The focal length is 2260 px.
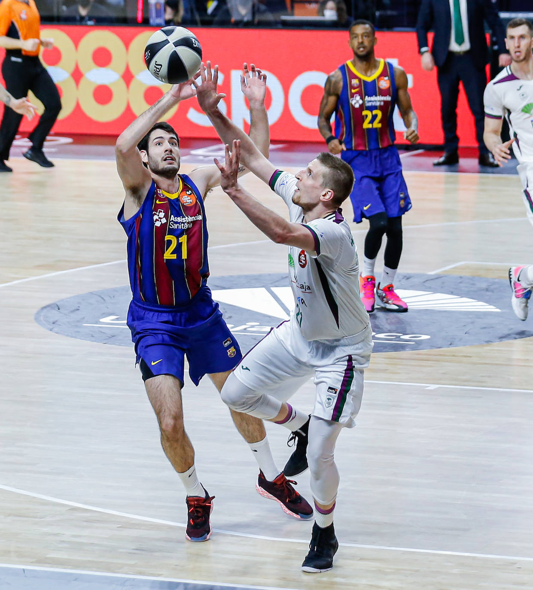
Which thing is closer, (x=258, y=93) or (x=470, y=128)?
(x=258, y=93)

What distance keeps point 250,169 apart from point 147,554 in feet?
7.59

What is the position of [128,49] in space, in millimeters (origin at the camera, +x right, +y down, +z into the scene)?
(-2337, -4149, 38187)

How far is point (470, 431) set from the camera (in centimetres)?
1237

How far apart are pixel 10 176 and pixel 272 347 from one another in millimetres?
22319

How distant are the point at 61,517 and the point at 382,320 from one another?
7.63m

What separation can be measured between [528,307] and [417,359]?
277 centimetres

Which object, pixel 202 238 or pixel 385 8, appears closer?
pixel 202 238

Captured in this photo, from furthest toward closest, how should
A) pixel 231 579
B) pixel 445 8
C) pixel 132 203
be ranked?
1. pixel 445 8
2. pixel 132 203
3. pixel 231 579

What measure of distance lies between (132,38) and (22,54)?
6.87 m

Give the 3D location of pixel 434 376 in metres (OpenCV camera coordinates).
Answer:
(1.08, 0.53, 14.52)

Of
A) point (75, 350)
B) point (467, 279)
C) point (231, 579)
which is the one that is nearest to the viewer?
point (231, 579)

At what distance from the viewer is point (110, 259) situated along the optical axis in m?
21.8

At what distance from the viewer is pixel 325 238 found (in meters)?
9.12

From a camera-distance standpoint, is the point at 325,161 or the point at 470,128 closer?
the point at 325,161

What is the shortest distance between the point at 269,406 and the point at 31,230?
14.5 m

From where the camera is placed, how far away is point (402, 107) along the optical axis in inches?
727

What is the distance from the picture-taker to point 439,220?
25641 millimetres

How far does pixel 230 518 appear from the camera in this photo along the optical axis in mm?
10078

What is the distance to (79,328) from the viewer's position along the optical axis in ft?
55.3

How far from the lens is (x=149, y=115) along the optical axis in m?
9.84

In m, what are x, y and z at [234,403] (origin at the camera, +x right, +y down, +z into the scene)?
(-0.14, 0.48, 10.00)

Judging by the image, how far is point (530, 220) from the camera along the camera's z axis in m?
17.5
